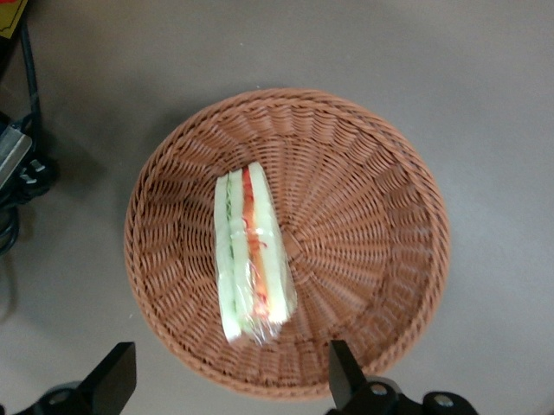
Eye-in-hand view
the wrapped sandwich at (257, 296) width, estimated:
5.4 cm.
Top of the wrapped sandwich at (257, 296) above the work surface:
12.6 cm.
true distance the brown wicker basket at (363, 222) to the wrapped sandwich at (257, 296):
14.3 cm.
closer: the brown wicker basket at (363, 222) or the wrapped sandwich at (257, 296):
The wrapped sandwich.
